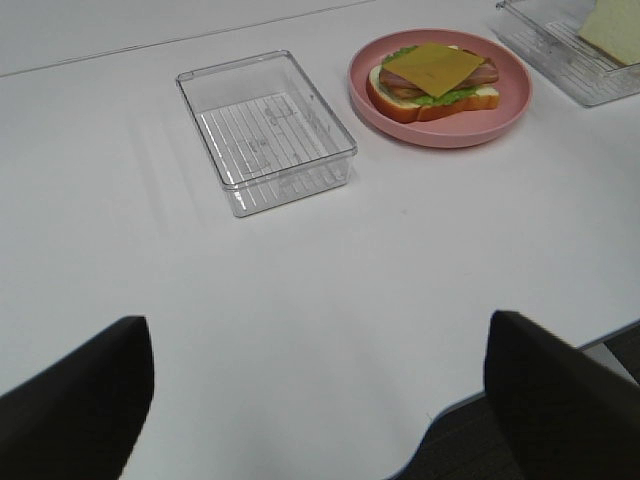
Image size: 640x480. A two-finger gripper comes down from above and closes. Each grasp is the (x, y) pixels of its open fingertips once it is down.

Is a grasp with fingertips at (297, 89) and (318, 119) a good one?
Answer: No

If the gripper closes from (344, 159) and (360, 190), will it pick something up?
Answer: No

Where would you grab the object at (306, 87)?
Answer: [[300, 125], [337, 112]]

